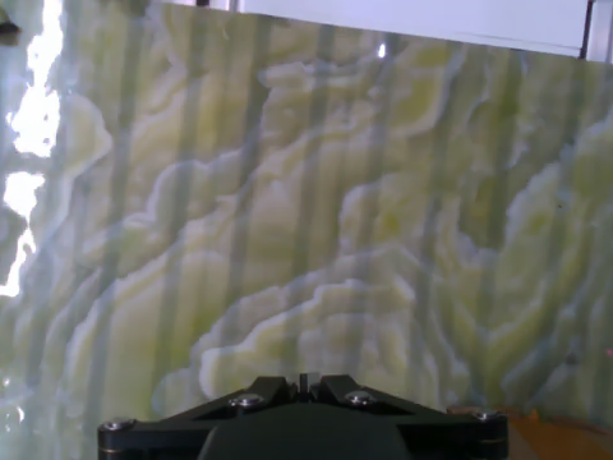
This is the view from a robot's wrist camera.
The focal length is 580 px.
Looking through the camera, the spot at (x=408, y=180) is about 36 cm away.
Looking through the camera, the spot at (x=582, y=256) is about 36 cm away.
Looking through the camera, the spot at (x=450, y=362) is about 36 cm away.
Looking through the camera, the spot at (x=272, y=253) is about 36 cm away.
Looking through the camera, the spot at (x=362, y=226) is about 36 cm away.
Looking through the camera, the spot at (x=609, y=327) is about 36 cm away.
